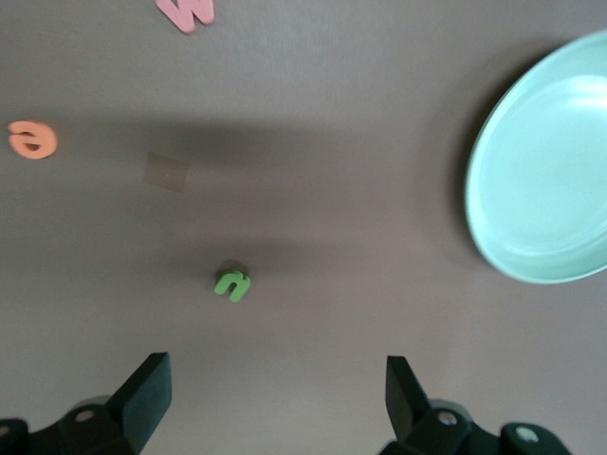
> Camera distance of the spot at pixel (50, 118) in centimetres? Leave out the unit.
25.4
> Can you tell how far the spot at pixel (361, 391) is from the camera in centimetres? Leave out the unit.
37.8
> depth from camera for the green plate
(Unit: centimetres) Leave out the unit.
30.4
